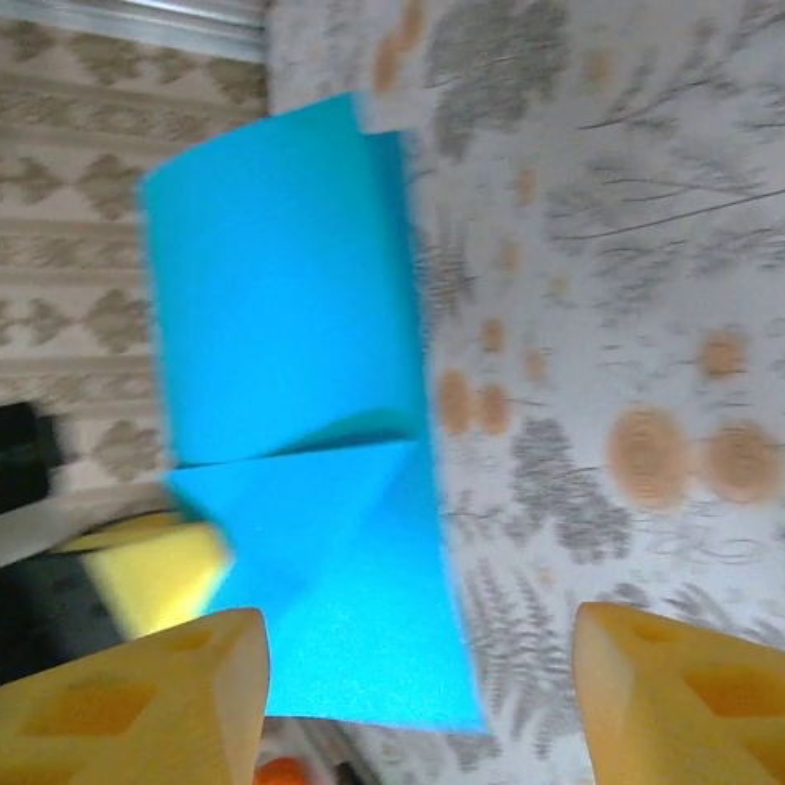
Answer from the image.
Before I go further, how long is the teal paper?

19 cm

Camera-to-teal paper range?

19 cm

